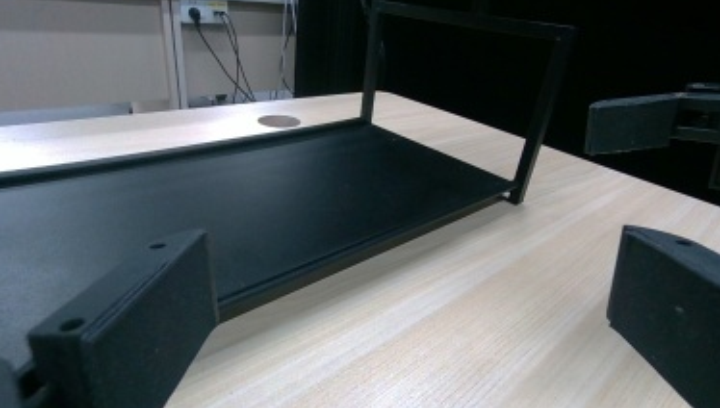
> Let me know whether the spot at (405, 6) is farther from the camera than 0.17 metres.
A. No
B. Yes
B
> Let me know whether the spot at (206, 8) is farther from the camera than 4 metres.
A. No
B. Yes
A
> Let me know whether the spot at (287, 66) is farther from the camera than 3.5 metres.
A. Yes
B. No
B
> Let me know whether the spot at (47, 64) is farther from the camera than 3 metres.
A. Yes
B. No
B
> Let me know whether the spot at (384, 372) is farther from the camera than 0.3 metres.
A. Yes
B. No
B
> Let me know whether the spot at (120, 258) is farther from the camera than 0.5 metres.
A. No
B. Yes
A
